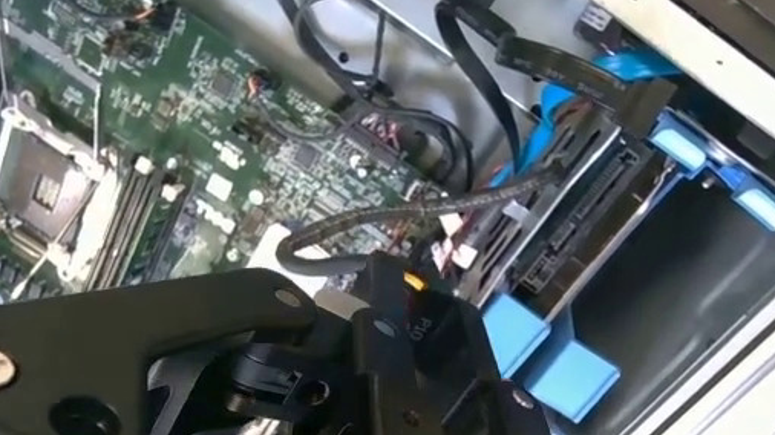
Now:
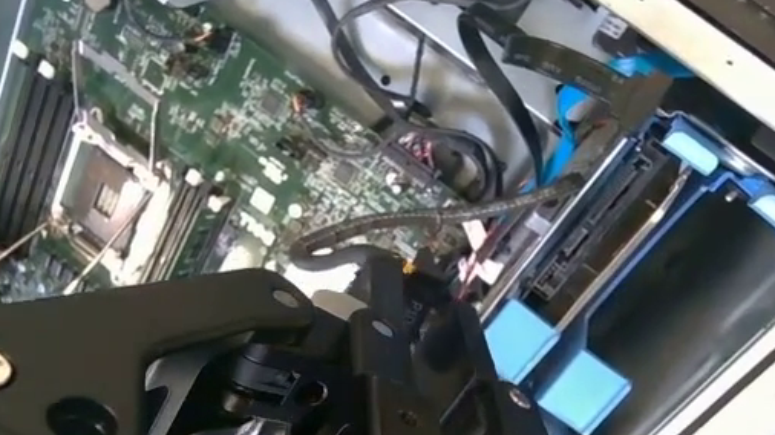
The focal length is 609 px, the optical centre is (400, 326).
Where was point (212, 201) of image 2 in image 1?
[166, 190]
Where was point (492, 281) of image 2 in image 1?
[467, 265]
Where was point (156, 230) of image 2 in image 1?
[105, 222]
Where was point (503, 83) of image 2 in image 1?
[480, 71]
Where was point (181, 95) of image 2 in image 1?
[122, 76]
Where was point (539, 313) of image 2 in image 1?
[529, 306]
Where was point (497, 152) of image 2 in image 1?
[462, 130]
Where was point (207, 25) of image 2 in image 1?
[147, 0]
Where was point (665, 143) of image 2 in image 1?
[654, 139]
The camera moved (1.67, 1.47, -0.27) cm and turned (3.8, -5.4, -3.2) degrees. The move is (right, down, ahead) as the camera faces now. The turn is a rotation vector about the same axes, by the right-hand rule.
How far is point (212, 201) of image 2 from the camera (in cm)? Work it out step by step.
Match in image 1: (166, 190)
Lens distortion: small
Corrected for the turn = (166, 190) rotated by (-3.8, 5.4, 3.2) degrees = (239, 225)
Parallax in x = 239 - 212 = 27 px
Pixels from centre = 239 - 400 = -161 px
Depth = (focal length × move right - pixels from centre × move ahead) / parallax = (609 × 1.67 - (-161) × (-0.27)) / 27 = (1017.03 - 43.47) / 27 = 973.56 / 27 = 36.1 cm
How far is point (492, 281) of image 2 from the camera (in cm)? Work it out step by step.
Match in image 1: (467, 265)
Lens distortion: small
Corrected for the turn = (467, 265) rotated by (-3.8, 5.4, 3.2) degrees = (528, 310)
Parallax in x = 528 - 492 = 36 px
Pixels from centre = 528 - 400 = 128 px
Depth = (focal length × move right - pixels from centre × move ahead) / parallax = (609 × 1.67 - 128 × (-0.27)) / 36 = (1017.03 - (-34.56)) / 36 = 1051.59 / 36 = 29.2 cm
